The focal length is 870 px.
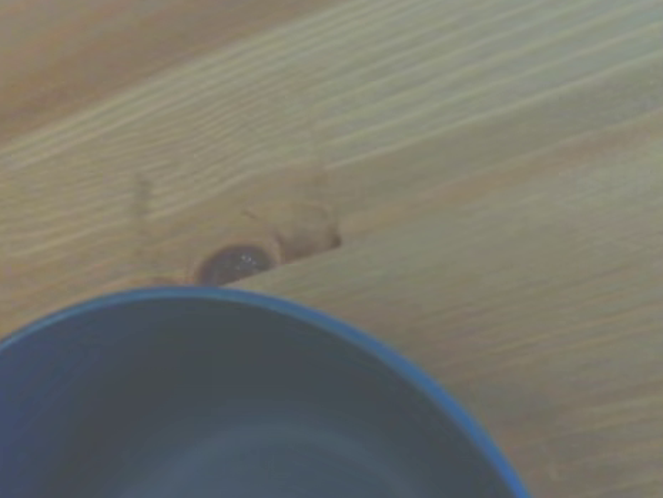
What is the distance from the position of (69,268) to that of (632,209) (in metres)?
0.137

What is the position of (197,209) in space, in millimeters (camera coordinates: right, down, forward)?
(-33, -10, 217)

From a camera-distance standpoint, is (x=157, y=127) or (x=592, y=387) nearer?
(x=592, y=387)

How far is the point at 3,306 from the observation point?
0.754 feet

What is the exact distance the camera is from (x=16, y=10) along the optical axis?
0.246 metres

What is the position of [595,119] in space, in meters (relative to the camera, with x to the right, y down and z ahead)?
(0.057, -0.028, 0.189)

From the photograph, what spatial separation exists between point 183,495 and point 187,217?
0.066 metres

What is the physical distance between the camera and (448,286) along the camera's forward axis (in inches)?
7.58

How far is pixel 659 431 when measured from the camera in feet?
0.567

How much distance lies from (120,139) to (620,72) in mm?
124

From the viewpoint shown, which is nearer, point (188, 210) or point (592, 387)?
point (592, 387)

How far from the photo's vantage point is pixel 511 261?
0.620 ft

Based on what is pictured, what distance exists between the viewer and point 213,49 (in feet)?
0.735

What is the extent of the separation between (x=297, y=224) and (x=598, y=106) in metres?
0.073

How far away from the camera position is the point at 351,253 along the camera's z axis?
20.2 cm

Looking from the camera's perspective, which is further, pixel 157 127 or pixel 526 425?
pixel 157 127

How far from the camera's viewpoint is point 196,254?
0.215m

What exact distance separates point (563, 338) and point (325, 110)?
0.078m

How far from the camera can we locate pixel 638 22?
0.190 metres

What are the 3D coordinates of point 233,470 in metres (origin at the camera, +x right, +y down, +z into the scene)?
(-0.022, 0.049, 0.196)

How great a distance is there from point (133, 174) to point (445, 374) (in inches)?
3.73
